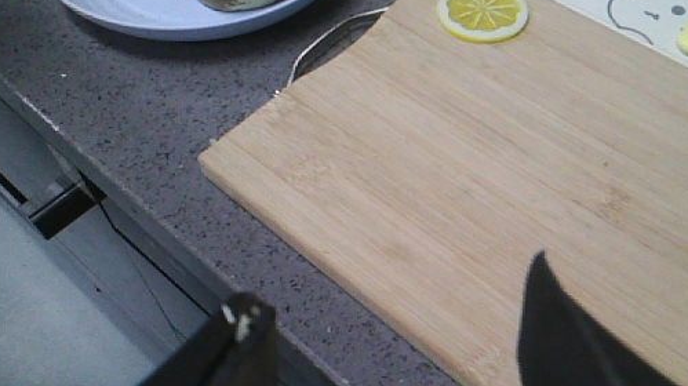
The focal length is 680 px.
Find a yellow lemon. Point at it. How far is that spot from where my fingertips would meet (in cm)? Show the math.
Where the fingertips would meet: pixel (397, 337), depth ~ 11.7 cm
Yellow lemon: pixel (481, 11), depth ~ 43.6 cm
Ahead = object depth - fingertip depth = 43.6 - 11.7 = 31.9 cm
Right of the fingertips ~ 6.2 cm
Down from the fingertips ~ -12.1 cm
Straight-line distance = sqrt(ahead**2 + right**2 + down**2) = sqrt(31.9**2 + 6.2**2 + (-12.1)**2) = 34.7 cm
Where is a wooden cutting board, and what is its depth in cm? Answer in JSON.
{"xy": [432, 159], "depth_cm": 36.8}
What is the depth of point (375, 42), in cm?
42.4
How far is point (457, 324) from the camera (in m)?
0.31
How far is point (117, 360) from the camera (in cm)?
115.1
